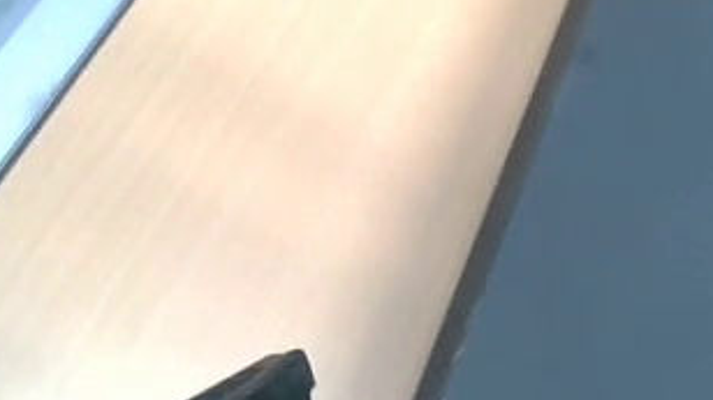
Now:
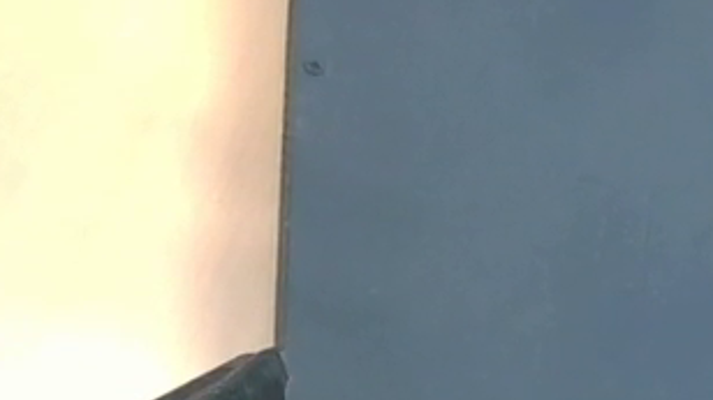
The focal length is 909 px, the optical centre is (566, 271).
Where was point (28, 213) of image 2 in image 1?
hidden
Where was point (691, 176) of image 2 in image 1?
out of view
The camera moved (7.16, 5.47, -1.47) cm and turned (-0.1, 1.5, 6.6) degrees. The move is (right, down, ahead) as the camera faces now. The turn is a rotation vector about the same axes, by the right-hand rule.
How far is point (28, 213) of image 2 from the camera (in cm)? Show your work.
Match in image 1: hidden, so can't triangulate
Estimated depth ≈ 27.6 cm
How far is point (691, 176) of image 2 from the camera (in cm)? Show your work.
Match in image 1: out of view, so can't triangulate
Estimated depth ≈ 32.0 cm
